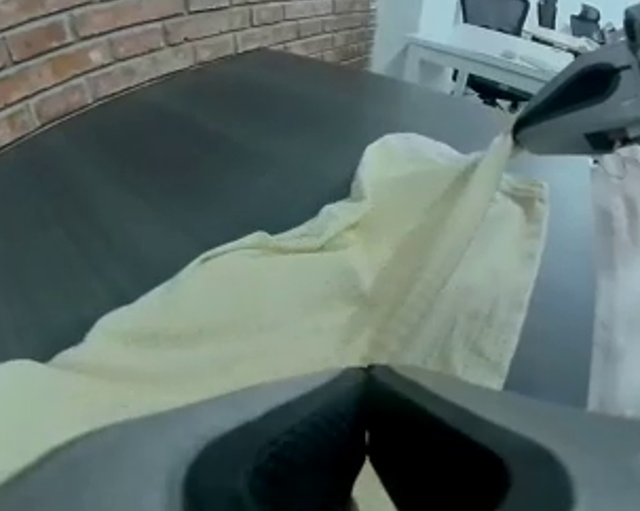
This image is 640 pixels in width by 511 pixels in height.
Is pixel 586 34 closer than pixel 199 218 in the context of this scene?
No

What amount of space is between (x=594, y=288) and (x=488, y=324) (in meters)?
0.132

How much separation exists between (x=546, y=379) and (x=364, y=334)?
0.136 metres

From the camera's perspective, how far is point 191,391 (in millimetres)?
189

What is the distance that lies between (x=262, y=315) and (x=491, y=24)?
2.524 metres

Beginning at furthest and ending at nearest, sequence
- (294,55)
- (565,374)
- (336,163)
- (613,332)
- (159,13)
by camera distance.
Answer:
(613,332)
(294,55)
(159,13)
(336,163)
(565,374)

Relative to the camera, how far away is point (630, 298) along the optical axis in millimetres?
1046

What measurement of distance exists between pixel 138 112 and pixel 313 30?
2.195ft

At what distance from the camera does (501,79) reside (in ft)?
2.701

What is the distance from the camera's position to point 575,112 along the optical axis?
0.550 ft

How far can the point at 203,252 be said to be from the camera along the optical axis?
0.909 ft

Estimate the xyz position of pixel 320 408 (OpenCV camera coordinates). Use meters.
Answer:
(-0.001, 0.044, 0.089)

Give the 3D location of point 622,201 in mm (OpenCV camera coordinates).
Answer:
(1960, -301, 1520)

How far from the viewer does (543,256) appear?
0.872 feet

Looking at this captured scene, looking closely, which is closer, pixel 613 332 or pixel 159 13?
pixel 159 13

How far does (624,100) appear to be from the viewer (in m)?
0.135

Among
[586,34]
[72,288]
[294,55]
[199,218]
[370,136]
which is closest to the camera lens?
[72,288]

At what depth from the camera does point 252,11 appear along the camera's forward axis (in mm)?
668

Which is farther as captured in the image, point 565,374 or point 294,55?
point 294,55

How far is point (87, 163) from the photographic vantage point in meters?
0.378

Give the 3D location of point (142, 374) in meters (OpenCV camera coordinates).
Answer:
(-0.114, 0.078, 0.194)

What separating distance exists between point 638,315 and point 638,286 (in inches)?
7.92

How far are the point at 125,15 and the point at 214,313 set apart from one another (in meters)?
0.611
